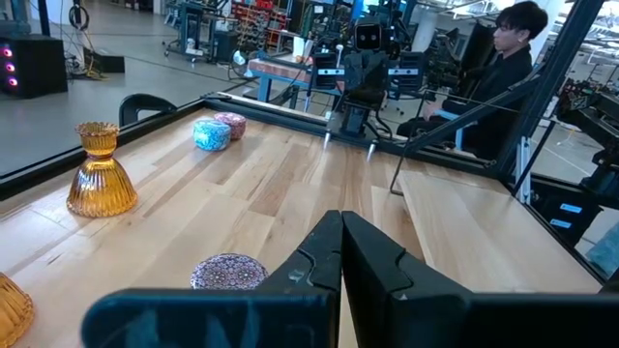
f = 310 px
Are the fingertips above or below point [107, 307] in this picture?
The fingertips appear above point [107, 307] in the picture.

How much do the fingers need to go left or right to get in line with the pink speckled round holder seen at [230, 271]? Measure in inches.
With respect to the gripper tips, the lateral displacement of the pink speckled round holder seen at [230, 271] is 3.1 in to the left.

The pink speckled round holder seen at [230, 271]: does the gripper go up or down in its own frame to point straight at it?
To aim directly at the pink speckled round holder seen at [230, 271], the end effector must shift, in its own frame, down.

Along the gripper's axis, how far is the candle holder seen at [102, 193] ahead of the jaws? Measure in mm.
The remaining forward travel before the fingers are even with the candle holder seen at [102, 193] is 212 mm.

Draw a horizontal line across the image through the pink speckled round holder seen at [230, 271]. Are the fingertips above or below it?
The fingertips appear above the pink speckled round holder seen at [230, 271] in the image.

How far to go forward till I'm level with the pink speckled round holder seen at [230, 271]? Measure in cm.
The forward offset of the pink speckled round holder seen at [230, 271] from the gripper's fingertips along the approach axis is 12.2 cm.

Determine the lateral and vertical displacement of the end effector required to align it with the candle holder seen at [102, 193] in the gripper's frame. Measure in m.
The sideways and vertical offset from the gripper's axis to the candle holder seen at [102, 193] is 0.238 m to the left and 0.076 m down.

